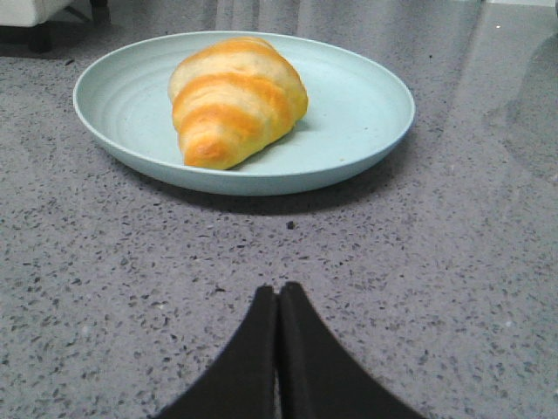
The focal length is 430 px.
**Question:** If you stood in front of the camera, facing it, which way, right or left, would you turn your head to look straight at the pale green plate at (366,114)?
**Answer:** Left

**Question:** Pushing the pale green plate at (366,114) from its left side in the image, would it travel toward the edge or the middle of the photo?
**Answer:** The edge

